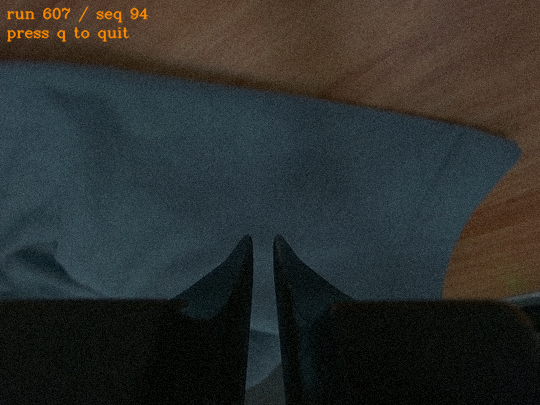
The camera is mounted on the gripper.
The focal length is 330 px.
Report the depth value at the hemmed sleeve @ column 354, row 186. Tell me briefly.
That's 15.8 centimeters.
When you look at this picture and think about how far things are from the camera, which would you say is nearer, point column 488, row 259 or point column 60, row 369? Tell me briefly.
Looks like point column 60, row 369.
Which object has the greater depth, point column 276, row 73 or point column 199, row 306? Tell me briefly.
The farther one is point column 276, row 73.
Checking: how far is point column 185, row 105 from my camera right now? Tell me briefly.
Maybe 14.5 centimeters.
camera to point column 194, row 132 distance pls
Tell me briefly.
I'd say 15.3 centimeters.
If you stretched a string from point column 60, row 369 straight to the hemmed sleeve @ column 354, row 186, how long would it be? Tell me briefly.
That's roughly 14.4 centimeters.
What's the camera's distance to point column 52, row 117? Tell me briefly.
Depth: 15.5 centimeters.
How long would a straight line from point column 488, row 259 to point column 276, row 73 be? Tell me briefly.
I get 15.3 centimeters.
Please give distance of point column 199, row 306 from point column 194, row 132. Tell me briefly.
About 10.0 centimeters, straight-line.
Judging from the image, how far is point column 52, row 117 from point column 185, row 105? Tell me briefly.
Looks like 6.7 centimeters.
